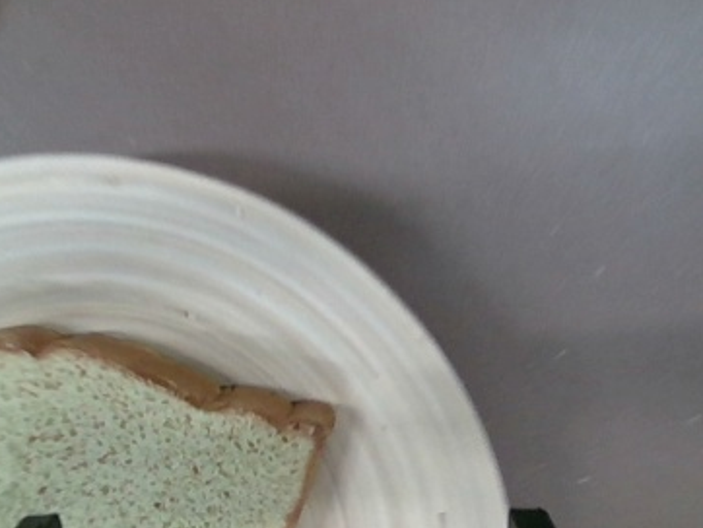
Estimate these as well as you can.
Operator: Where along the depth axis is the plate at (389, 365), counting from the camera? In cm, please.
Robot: It's about 25 centimeters away.
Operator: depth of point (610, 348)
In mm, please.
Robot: 281 millimeters, roughly.
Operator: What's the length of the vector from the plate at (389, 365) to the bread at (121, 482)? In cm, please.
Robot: approx 11 centimeters
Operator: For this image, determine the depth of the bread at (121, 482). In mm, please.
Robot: 270 millimeters from the camera.
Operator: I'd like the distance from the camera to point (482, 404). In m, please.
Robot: About 0.29 meters.
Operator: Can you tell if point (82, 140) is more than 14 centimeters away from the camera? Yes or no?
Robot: yes
